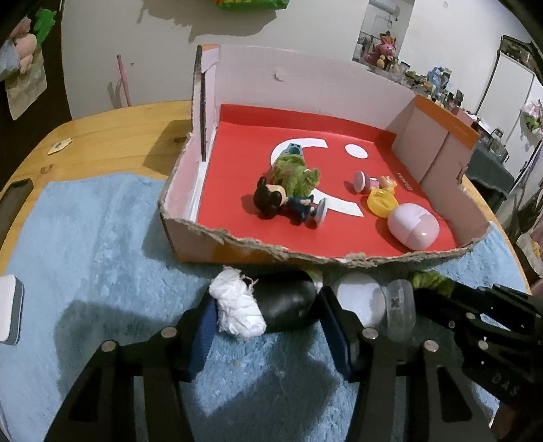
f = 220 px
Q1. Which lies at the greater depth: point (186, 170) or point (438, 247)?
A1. point (438, 247)

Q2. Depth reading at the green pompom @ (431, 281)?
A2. 13.1cm

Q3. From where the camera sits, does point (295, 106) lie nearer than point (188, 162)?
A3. no

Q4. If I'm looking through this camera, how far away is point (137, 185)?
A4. 16.5cm

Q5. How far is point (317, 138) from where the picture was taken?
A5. 26.9cm

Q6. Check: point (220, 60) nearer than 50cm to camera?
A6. yes

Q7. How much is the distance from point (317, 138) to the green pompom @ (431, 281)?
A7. 21.6cm

